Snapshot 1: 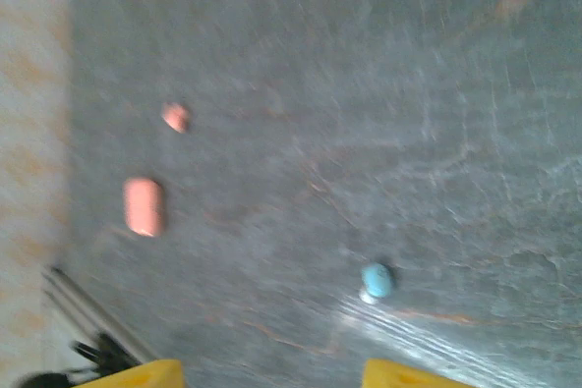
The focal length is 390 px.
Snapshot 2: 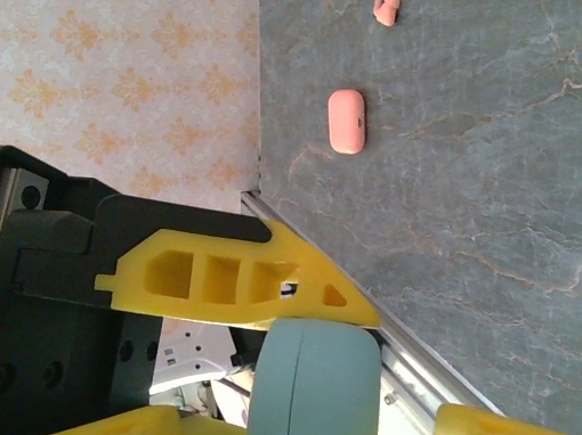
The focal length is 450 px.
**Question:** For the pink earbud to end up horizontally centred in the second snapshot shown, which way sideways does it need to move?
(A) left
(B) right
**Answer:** A

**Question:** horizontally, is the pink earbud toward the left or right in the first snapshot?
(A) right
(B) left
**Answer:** B

